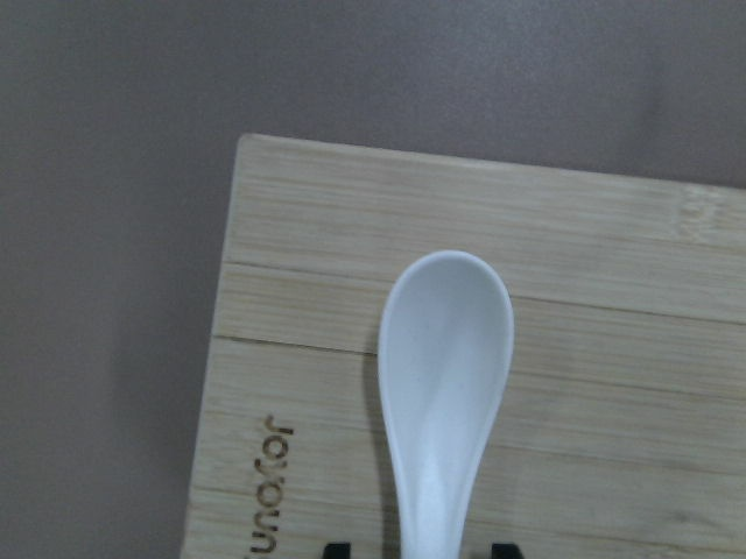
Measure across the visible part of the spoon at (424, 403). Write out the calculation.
Physical span: about 3.3 cm
Edges: (381, 402), (498, 407)
Apparent span = sqrt((498 - 381)^2 + (407 - 402)^2) = 117 px
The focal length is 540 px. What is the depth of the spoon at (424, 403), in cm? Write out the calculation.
Distance = focal length * physical span / apparent span = 540 * 3.3 / 117 = 15.2 cm
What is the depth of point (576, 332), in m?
0.16
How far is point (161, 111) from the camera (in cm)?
18.2
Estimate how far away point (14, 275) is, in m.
0.18
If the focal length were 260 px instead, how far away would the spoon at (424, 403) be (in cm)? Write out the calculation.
Distance = focal length * physical span / apparent span = 260 * 3.3 / 117 = 7.3 cm
